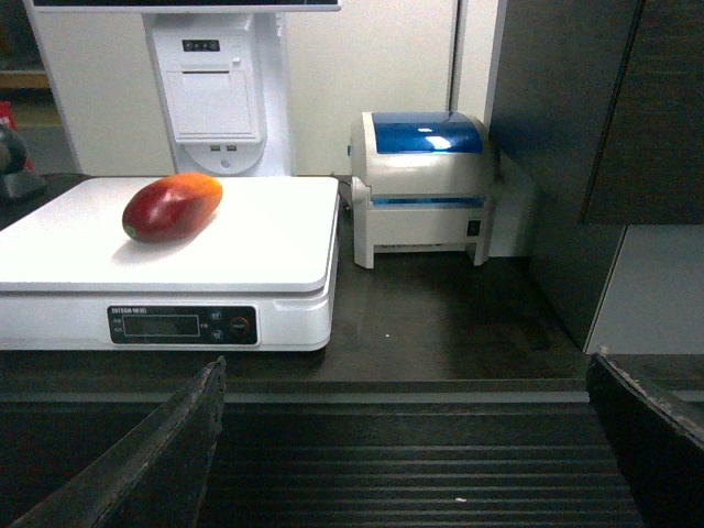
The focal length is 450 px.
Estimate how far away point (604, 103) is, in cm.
26.7
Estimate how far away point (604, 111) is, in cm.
26.7
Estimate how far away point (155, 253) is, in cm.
41.3
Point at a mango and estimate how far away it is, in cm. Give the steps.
Position in the image: (172, 205)
Opposite edges: (123, 213), (219, 203)
Apparent span = √((219 − 123)² + (213 − 203)²) = 97 px
Actual span ≈ 9.4 cm
Distance = focal length × actual span / apparent span = 450 × 9.4 / 97 = 43.6 cm
